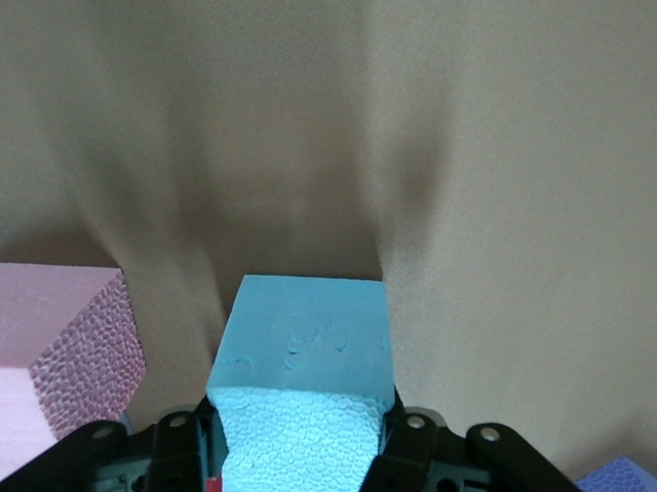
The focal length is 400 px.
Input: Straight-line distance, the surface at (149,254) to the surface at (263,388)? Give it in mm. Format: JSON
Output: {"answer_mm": 80}
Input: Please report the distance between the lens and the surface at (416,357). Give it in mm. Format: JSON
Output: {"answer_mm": 190}
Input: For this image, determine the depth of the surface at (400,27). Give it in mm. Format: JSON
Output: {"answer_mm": 125}
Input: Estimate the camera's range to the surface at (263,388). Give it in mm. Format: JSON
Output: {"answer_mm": 122}
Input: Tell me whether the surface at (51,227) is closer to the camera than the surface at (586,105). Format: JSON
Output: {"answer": false}
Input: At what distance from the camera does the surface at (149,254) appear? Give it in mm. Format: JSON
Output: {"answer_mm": 164}
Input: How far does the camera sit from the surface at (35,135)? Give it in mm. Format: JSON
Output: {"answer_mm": 142}
